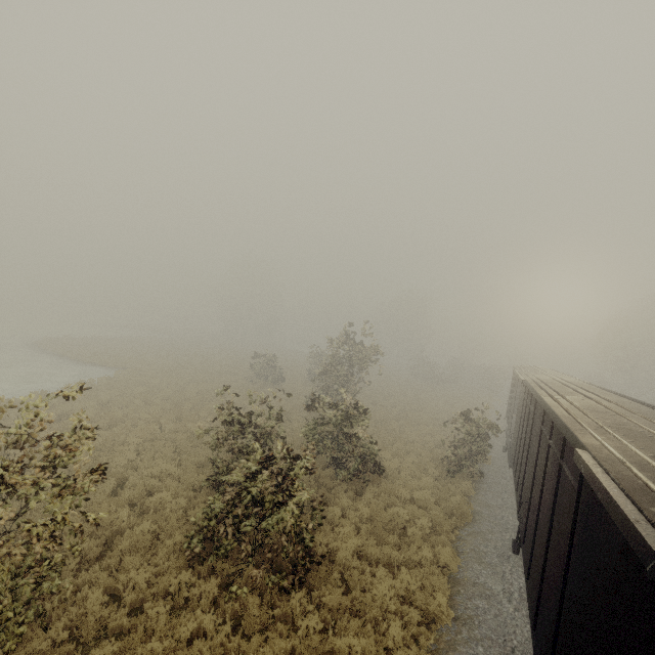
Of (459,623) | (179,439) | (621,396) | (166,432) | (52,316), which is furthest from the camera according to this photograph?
(52,316)

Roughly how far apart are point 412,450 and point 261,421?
33.9ft

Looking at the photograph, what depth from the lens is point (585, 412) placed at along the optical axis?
19.9 ft

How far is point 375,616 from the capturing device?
24.0 feet

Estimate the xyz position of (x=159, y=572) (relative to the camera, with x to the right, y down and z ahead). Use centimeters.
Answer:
(-391, 569, 760)

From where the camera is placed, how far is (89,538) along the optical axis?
845 cm

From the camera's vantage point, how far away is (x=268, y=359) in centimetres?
2833

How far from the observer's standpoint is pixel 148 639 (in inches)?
225

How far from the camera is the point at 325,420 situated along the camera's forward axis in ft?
43.0

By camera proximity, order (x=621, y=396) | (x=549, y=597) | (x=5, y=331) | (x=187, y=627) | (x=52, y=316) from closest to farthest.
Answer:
1. (x=549, y=597)
2. (x=187, y=627)
3. (x=621, y=396)
4. (x=5, y=331)
5. (x=52, y=316)

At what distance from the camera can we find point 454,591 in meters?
8.17

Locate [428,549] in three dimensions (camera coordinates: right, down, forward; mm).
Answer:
(2862, 6290, 9297)

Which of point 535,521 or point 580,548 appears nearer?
point 580,548

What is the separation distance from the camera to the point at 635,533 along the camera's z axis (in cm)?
223

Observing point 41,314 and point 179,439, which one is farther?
point 41,314

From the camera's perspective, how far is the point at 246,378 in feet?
94.6

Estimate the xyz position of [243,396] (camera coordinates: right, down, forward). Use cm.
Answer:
(-612, 501, 2373)

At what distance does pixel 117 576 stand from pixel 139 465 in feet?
17.8

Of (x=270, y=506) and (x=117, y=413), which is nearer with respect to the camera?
(x=270, y=506)
